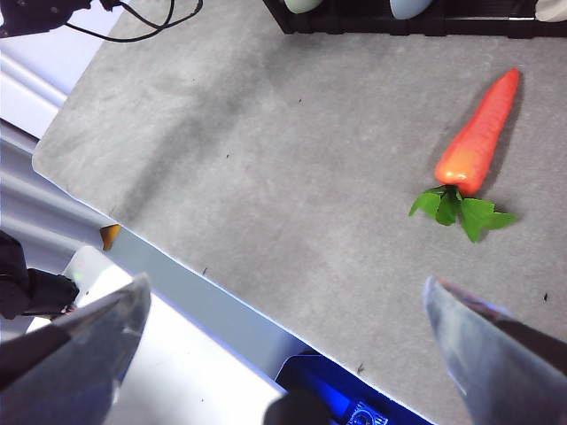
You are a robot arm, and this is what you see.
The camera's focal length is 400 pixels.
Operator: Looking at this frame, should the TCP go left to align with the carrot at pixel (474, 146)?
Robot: no
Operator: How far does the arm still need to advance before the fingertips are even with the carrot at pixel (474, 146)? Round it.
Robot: 24 centimeters
